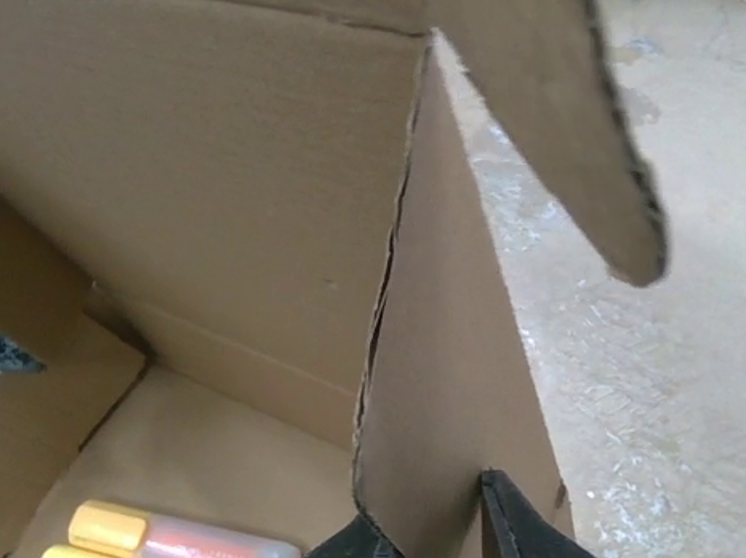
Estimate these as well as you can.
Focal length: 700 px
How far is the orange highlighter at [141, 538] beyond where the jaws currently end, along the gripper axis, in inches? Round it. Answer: 3 inches
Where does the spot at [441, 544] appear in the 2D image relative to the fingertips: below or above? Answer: Below
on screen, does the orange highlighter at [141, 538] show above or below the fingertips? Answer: Below
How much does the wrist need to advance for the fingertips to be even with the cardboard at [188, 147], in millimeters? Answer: 49 millimeters
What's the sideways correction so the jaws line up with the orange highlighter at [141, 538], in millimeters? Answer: 142 millimeters to the left
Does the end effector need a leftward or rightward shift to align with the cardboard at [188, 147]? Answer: Left
